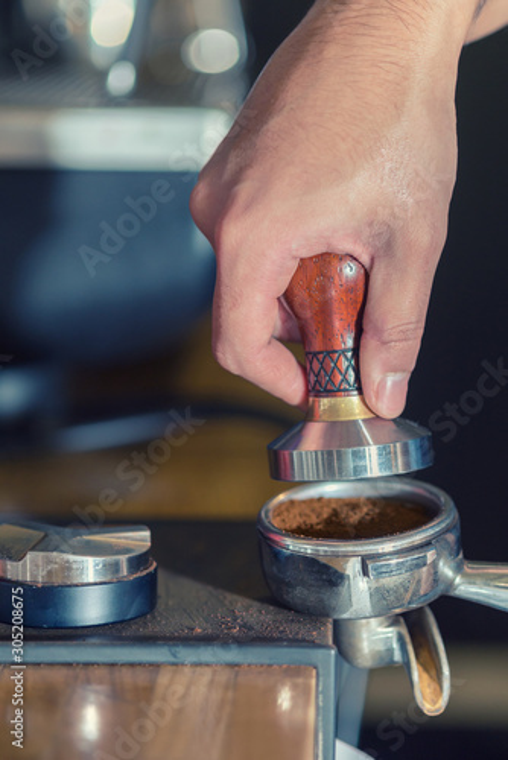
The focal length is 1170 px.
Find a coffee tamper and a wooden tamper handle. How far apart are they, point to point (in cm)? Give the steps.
Coffee tamper: at (339, 386), depth ≈ 42.2 cm
Wooden tamper handle: at (330, 333), depth ≈ 41.9 cm
Offset across the image ≈ 1.9 cm
Depth offset = 42.2 - 41.9 = 0.3 cm
Straight-line distance = √(offset across the image² + depth offset²) = √(1.9² + 0.3²) = 1.9 cm
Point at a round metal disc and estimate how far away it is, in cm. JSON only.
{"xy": [350, 450], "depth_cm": 40.1}
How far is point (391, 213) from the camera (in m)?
0.404
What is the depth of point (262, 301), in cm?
41.9
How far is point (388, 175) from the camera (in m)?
0.402
